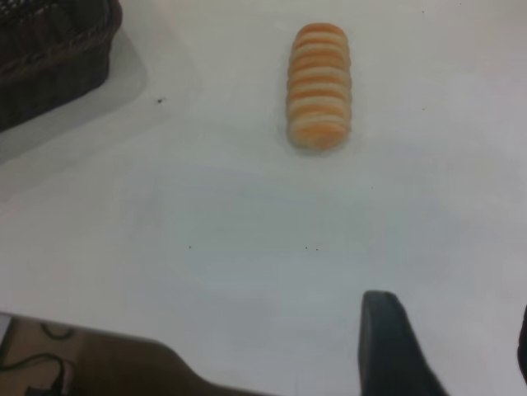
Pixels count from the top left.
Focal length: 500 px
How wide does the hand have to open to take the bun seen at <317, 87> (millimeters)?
Around 63 mm across.
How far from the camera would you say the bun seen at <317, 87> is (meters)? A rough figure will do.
Estimated at 0.48 m.
